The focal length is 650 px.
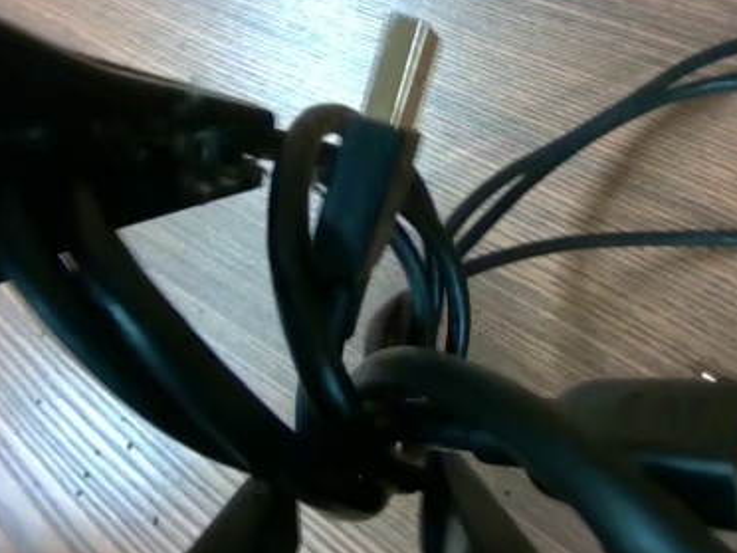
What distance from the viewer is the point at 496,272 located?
0.865ft

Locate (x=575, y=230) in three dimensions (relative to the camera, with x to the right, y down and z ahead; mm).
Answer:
(82, -18, 252)

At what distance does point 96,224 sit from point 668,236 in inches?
8.44

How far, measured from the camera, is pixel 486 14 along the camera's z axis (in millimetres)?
271

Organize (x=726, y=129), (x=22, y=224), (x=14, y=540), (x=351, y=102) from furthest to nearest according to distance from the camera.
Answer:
(x=14, y=540) > (x=351, y=102) > (x=726, y=129) > (x=22, y=224)

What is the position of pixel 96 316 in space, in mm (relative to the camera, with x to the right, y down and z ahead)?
(-33, 5, 79)

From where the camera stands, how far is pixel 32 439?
0.36 metres

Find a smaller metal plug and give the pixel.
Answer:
[399,66]

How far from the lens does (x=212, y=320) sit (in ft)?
1.04

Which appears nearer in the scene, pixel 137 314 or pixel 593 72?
pixel 137 314

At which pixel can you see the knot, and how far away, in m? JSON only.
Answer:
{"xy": [357, 437], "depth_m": 0.096}

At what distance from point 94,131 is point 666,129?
22.1 centimetres

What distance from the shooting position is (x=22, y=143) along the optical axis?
0.248 feet

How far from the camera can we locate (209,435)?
3.32 inches

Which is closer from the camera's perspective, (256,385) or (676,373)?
(676,373)

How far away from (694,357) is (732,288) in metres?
0.03

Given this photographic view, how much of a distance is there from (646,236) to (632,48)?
75mm

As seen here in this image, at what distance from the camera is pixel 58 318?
0.08m

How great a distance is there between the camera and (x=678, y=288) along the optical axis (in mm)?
238
